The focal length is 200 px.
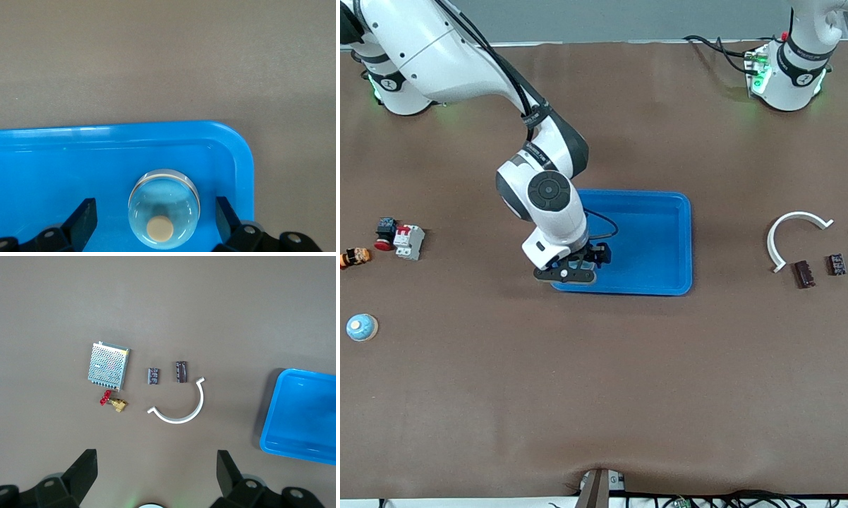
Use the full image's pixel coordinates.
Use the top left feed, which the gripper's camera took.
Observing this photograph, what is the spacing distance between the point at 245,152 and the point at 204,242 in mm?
102

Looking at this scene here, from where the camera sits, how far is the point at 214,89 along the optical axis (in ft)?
0.58

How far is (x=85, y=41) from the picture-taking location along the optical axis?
7.16 inches

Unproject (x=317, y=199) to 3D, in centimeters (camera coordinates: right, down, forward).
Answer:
(13.1, 6.5, 17.8)

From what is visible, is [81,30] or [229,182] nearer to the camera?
[229,182]

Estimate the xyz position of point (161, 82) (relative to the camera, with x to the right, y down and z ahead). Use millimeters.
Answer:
(-6, -40, 180)

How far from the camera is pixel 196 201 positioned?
16.9 cm

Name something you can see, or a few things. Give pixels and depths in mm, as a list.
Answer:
- light blue bell [164, 208]: 153 mm

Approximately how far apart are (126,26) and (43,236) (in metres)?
0.17

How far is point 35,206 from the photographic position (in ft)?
0.66

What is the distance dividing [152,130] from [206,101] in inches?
2.25

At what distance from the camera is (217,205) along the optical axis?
0.464ft

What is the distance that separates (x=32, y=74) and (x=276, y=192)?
9.86 inches

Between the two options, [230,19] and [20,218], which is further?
[20,218]

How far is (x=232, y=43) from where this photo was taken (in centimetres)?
17.1

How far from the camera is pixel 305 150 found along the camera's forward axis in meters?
0.17

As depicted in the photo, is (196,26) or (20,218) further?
(20,218)

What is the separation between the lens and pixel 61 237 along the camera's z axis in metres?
0.10
